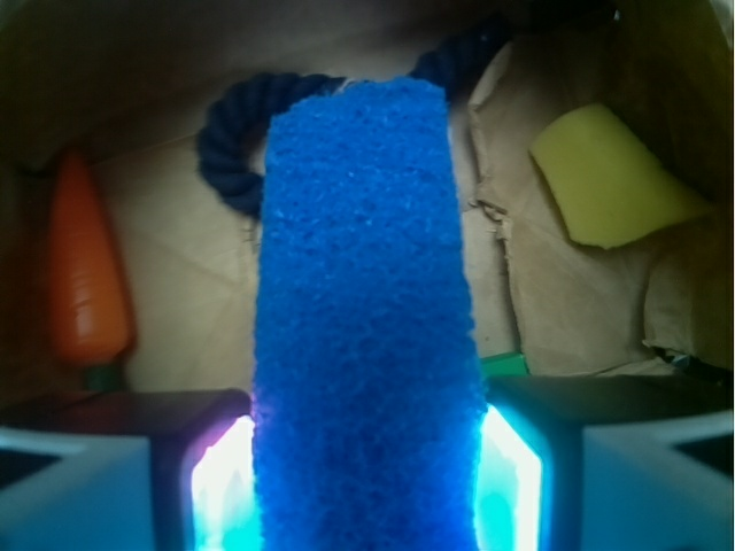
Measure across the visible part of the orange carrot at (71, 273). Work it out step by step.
Physical size ≈ 3.2 cm
Edge pixels: (42, 277), (123, 267)
Apparent size = √((123 − 42)² + (277 − 267)²) = 82 px
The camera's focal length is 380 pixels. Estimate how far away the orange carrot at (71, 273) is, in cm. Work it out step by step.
Distance = focal length × physical size / apparent size = 380 × 3.2 / 82 = 14.8 cm
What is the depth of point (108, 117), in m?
0.16
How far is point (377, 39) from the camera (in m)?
0.16
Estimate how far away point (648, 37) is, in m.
0.12
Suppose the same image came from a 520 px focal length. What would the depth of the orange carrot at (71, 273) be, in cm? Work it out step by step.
Distance = focal length × physical size / apparent size = 520 × 3.2 / 82 = 20.3 cm
